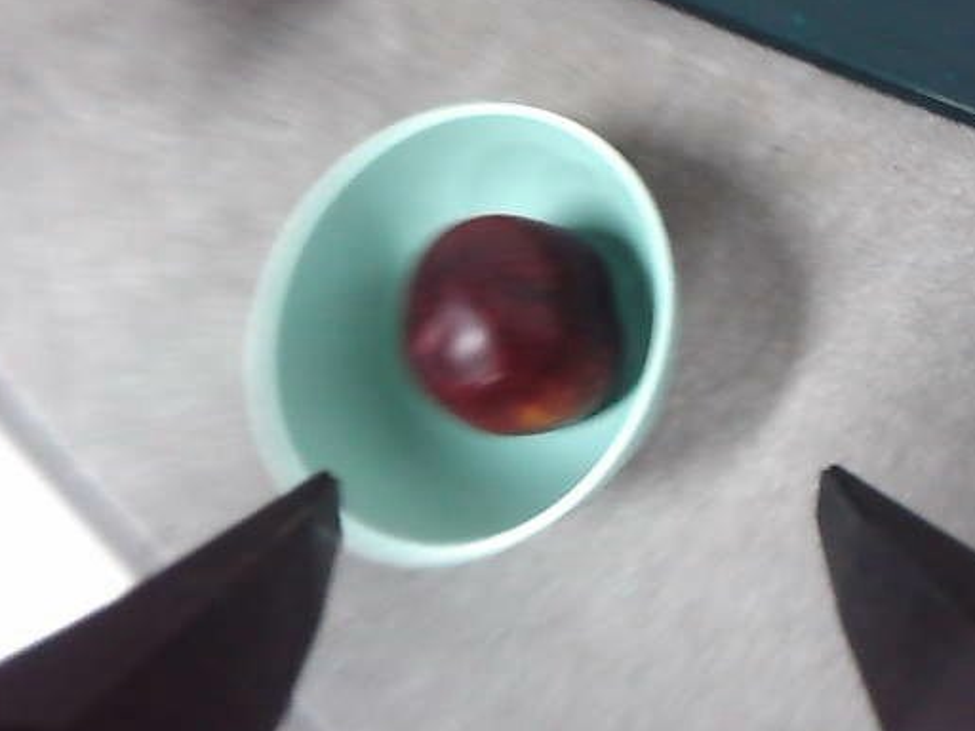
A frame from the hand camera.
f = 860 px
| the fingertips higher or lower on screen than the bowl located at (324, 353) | lower |
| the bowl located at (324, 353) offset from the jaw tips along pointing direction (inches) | 5 |
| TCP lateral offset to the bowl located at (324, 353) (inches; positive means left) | +3 |
